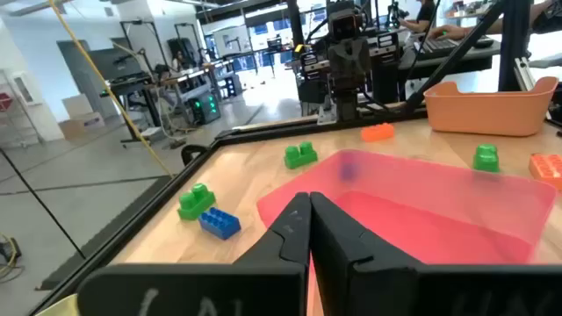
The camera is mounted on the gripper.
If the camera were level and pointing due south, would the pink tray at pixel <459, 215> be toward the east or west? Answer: West
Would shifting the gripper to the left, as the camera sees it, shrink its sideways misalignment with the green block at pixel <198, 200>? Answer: Yes
